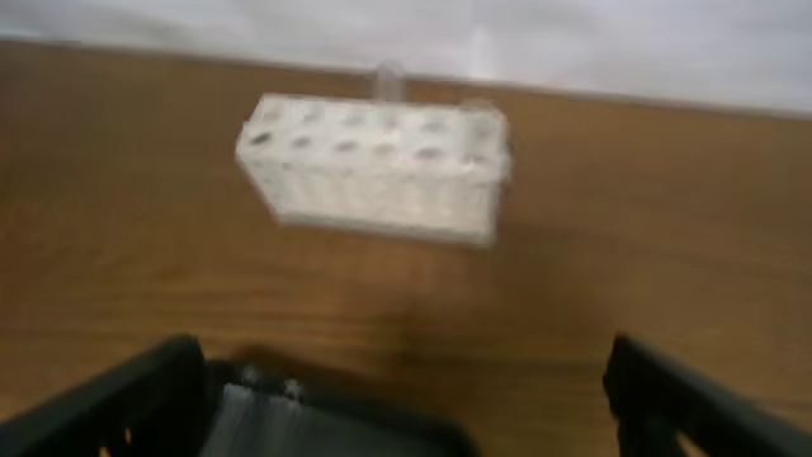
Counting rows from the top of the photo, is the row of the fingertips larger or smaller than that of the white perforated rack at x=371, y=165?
The row number is larger for the fingertips.

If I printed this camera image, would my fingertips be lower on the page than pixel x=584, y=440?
No.

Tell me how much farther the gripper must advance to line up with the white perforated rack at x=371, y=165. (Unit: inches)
Roughly 7.3 in.

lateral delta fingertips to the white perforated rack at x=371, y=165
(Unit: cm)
Close to 3.5 cm left.

